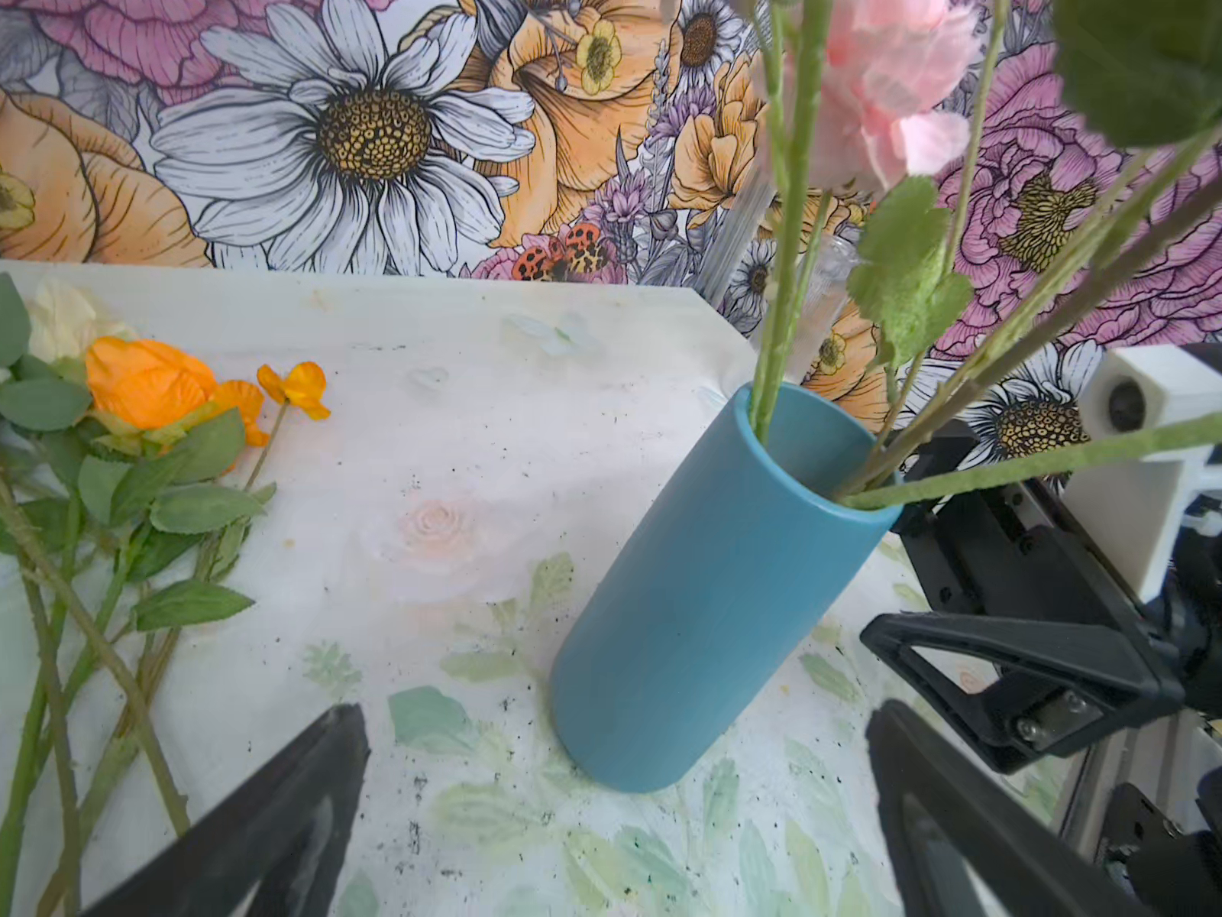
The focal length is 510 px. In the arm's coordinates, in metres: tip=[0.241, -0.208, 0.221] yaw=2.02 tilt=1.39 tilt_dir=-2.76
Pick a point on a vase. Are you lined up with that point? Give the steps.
Vase: at (716, 586)
Where the gripper would land if lowered straight down: below the image
Offset right in the image: about 0.055 m
Offset up in the image: about 0.078 m
Image right, in the arm's axes = (cos(yaw), sin(yaw)) = (cos(2.02), sin(2.02)) = (-0.434, 0.901)
Image up, in the arm's axes = (-sin(yaw), cos(yaw)) = (-0.901, -0.434)
Move = offset right * image right + offset up * image up = 0.055 * (-0.434, 0.901) + 0.078 * (-0.901, -0.434) = (-0.094, 0.016) m
Target = tip + move = (0.241, -0.208) + (-0.094, 0.016) = (0.147, -0.192) m
Distance to move = sqrt((-0.094)^2 + 0.016^2) = 0.095 m
Lined up (within 0.02 m)? 0.095 >= 0.02, so no
